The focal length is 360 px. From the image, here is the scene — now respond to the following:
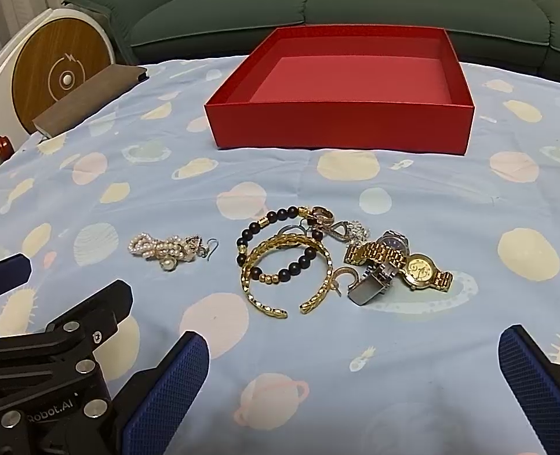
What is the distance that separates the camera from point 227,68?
1.645 ft

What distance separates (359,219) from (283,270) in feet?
0.223

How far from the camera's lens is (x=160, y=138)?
1.295ft

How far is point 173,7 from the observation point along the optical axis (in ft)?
3.623

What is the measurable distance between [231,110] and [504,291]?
0.872 feet

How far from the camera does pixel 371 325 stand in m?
0.196

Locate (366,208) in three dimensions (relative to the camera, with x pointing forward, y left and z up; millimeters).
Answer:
(259, -64, 14)

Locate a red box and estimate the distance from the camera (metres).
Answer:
[339,122], 0.292 metres

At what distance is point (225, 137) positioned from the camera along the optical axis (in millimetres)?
337

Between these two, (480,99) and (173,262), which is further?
(480,99)

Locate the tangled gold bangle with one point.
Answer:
[330, 271]

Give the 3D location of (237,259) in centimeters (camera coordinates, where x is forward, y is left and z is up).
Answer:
(24.8, 3.0, -2.2)

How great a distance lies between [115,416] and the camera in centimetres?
7.0

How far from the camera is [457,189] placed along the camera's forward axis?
0.254 m

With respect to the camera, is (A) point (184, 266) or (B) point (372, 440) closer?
(B) point (372, 440)

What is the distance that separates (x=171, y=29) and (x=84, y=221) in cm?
103.5

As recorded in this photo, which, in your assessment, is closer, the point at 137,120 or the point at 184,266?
the point at 184,266

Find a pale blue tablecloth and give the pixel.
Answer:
(552, 210)

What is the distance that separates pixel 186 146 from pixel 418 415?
33.0 centimetres

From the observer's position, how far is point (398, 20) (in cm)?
80.7
